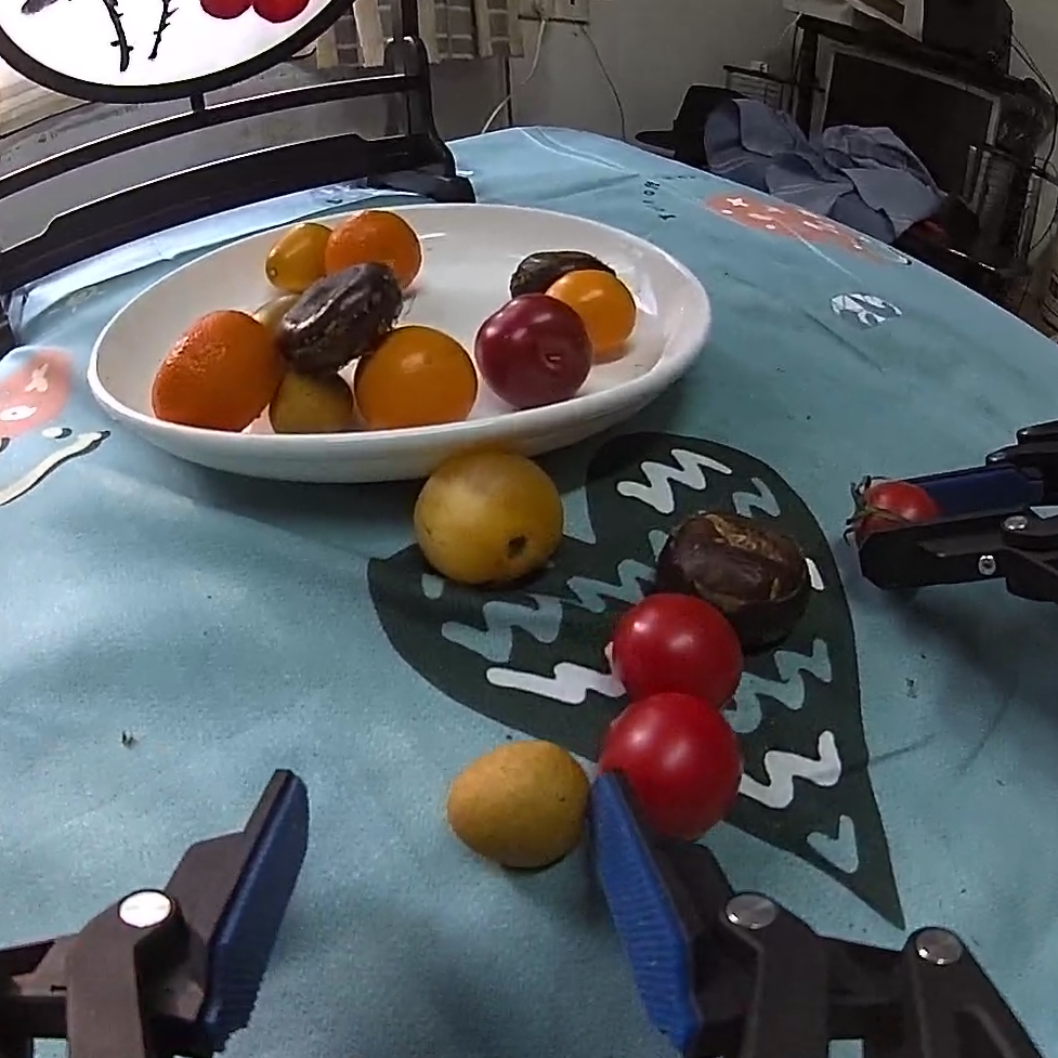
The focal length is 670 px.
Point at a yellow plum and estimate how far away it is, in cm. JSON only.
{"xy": [487, 516], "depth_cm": 16.3}
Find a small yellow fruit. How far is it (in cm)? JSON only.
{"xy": [517, 804], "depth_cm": 11.5}
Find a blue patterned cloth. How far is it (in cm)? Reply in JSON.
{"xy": [13, 630], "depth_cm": 17.2}
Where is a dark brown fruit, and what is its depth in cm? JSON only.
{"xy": [738, 580], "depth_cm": 15.1}
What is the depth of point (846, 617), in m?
0.169
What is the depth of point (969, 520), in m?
0.132
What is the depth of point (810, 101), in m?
1.049
